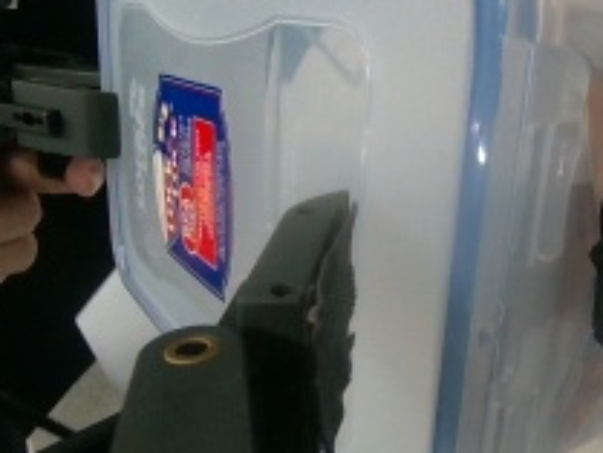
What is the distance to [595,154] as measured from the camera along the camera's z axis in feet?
0.323

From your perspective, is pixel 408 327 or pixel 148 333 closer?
pixel 408 327

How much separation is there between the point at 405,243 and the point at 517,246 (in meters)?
0.018

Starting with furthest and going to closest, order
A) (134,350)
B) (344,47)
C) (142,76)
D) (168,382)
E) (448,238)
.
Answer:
(134,350), (142,76), (344,47), (448,238), (168,382)

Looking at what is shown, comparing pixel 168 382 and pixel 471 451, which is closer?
pixel 168 382

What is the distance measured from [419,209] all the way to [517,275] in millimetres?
17

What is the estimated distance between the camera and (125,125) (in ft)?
0.801

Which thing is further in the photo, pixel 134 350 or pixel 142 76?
pixel 134 350

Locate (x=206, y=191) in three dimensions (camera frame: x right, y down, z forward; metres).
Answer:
(-0.027, -0.010, 0.194)

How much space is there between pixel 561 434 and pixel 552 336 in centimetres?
2.9

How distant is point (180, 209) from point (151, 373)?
0.488 ft

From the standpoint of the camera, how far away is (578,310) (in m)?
0.100

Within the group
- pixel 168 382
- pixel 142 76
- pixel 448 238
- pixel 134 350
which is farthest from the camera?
pixel 134 350

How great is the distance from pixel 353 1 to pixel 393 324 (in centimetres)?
5.2

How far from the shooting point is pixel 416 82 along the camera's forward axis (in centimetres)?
8.9

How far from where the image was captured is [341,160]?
115mm

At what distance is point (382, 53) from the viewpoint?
0.095 m

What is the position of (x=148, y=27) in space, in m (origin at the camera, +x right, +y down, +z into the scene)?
(-0.049, -0.065, 0.214)

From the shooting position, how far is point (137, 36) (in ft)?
0.732

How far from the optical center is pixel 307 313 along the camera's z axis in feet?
0.244

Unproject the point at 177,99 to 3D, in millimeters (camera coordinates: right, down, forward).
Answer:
(-37, -39, 202)

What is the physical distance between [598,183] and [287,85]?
0.069 metres

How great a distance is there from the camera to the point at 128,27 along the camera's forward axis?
0.228 m
